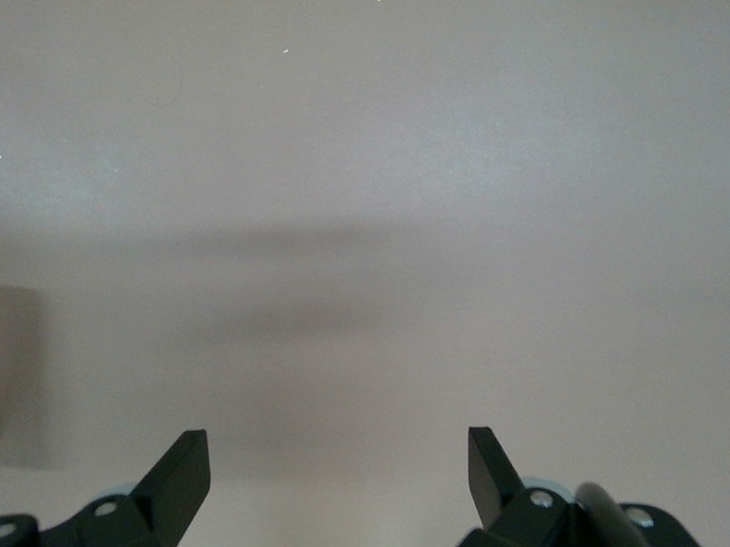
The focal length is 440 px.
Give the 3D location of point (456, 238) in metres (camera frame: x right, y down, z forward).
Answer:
(0.103, -0.042, 0.511)

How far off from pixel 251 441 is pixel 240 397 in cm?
6.3

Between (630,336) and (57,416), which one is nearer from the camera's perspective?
(630,336)

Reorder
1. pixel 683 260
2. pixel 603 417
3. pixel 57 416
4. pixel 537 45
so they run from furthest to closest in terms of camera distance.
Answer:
1. pixel 57 416
2. pixel 603 417
3. pixel 683 260
4. pixel 537 45

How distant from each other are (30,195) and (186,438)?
21.52 inches

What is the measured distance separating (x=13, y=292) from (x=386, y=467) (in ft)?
1.73

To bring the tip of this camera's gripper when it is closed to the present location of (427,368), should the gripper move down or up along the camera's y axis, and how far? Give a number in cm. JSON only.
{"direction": "down", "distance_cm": 5.5}

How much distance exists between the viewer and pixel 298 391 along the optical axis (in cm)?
55.7

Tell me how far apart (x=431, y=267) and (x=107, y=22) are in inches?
18.07

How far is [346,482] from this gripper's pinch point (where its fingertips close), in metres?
0.46

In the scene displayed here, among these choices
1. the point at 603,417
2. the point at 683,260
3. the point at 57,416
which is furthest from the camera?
the point at 57,416

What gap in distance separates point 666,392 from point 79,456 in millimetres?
764

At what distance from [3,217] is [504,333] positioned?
62.8 cm

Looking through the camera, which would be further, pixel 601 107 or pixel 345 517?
pixel 345 517

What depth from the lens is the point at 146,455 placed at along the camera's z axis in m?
0.59

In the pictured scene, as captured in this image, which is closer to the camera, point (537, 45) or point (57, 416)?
point (537, 45)

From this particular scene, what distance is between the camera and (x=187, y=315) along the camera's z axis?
1.797 feet

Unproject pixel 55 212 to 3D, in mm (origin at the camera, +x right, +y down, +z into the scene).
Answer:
(-382, -77, 534)

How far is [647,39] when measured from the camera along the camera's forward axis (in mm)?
461

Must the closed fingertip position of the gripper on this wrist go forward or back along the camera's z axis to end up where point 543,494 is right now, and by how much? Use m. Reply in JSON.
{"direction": "back", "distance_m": 0.060}

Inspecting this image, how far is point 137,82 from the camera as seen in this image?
0.50m

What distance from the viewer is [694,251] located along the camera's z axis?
0.50 metres

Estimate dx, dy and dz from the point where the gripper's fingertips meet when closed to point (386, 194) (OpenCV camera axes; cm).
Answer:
(3.2, -15.3, 34.3)

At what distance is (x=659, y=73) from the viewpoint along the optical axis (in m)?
0.47

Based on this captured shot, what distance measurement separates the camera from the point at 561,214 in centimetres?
49.9

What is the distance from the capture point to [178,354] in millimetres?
558

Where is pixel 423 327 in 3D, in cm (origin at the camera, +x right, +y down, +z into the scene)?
(6.7, 6.3, 53.2)
